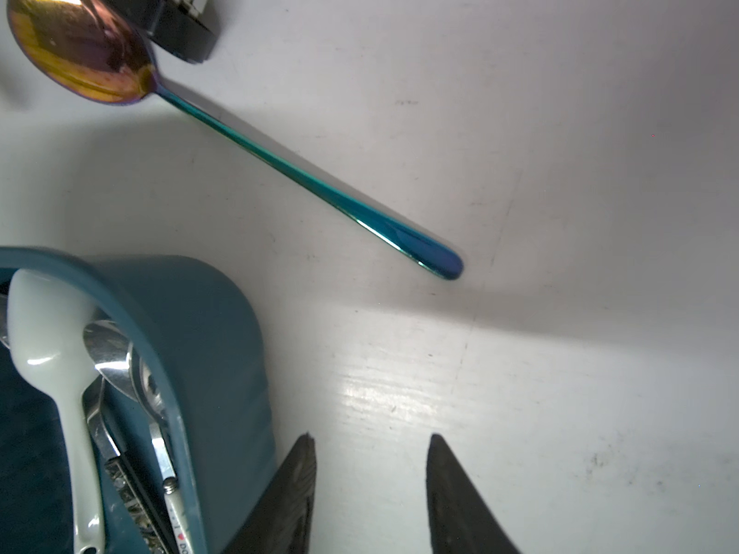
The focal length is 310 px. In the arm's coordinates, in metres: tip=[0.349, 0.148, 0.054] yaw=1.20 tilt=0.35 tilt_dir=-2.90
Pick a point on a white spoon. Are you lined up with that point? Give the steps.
White spoon: pixel (51, 310)
Where the gripper would land: (383, 376)
Error right in the picture ≈ -0.153 m
Error up in the picture ≈ 0.025 m
Picture right, in the arm's axes = (cos(yaw), sin(yaw)) = (cos(1.20), sin(1.20)) = (0.362, 0.932)
Picture up, in the arm's axes = (-sin(yaw), cos(yaw)) = (-0.932, 0.362)
Move = error right × picture right + error up × picture up = -0.153 × (0.362, 0.932) + 0.025 × (-0.932, 0.362) = (-0.079, -0.134) m
Target = tip + move = (0.349, 0.148) + (-0.079, -0.134) = (0.270, 0.014) m
Length of the move = √((-0.079)² + (-0.134)²) = 0.156 m
Lined up (within 0.02 m)? 0.156 ≥ 0.02, so no
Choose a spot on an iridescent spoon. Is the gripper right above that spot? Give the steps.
Iridescent spoon: pixel (76, 39)
Where the gripper would land: (383, 376)
Error right in the picture ≈ -0.124 m
Error up in the picture ≈ 0.131 m
Picture right, in the arm's axes = (cos(yaw), sin(yaw)) = (cos(1.20), sin(1.20)) = (0.362, 0.932)
Picture up, in the arm's axes = (-sin(yaw), cos(yaw)) = (-0.932, 0.362)
Move = error right × picture right + error up × picture up = -0.124 × (0.362, 0.932) + 0.131 × (-0.932, 0.362) = (-0.167, -0.068) m
Target = tip + move = (0.349, 0.148) + (-0.167, -0.068) = (0.182, 0.080) m
Length of the move = √((-0.167)² + (-0.068)²) = 0.180 m
Lined up (within 0.02 m)? 0.180 ≥ 0.02, so no
